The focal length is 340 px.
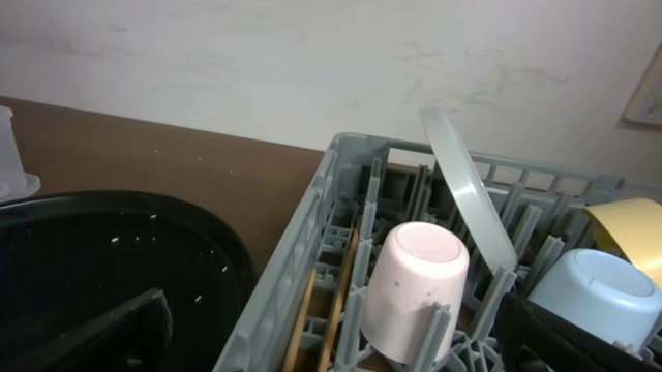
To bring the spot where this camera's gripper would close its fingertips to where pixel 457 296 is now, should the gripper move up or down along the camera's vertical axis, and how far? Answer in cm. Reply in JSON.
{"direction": "down", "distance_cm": 4.0}

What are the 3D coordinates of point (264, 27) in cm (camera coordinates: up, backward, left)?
(26.6, -56.4, 10.7)

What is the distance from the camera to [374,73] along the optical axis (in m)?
0.561

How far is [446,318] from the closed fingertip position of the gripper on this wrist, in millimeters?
141

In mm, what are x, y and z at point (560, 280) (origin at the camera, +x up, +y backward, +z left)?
(-66, -229, -160)

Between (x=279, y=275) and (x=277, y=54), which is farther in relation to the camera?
(x=277, y=54)

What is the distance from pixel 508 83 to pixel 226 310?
517mm

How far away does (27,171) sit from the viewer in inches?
18.82

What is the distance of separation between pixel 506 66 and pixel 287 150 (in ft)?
1.281

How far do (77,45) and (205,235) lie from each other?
55.5 cm

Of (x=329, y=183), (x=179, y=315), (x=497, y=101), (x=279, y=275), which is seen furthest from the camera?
(x=497, y=101)

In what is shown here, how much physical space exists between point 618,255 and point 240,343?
304 mm

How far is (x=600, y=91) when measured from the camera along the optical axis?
19.85 inches

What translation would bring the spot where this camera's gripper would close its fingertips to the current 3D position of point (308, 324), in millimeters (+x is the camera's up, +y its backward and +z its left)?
(-84, -187, 16)

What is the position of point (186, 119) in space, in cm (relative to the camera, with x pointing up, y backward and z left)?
(13.2, -67.6, 28.5)

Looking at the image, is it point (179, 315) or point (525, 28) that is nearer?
point (179, 315)

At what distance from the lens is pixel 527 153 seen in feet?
1.864

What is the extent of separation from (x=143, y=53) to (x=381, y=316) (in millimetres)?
647

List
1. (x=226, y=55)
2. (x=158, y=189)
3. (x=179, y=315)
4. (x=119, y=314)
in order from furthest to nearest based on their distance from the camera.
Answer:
(x=226, y=55) > (x=158, y=189) > (x=179, y=315) > (x=119, y=314)

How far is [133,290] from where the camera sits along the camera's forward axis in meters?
0.303

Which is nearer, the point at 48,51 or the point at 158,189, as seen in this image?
the point at 158,189

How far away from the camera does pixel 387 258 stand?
233 mm

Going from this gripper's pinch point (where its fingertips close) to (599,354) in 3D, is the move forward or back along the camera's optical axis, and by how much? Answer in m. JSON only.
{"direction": "back", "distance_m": 0.034}

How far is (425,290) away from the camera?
21.6cm

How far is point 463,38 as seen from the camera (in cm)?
51.1

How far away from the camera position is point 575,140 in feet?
1.780

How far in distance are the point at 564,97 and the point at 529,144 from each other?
8.5cm
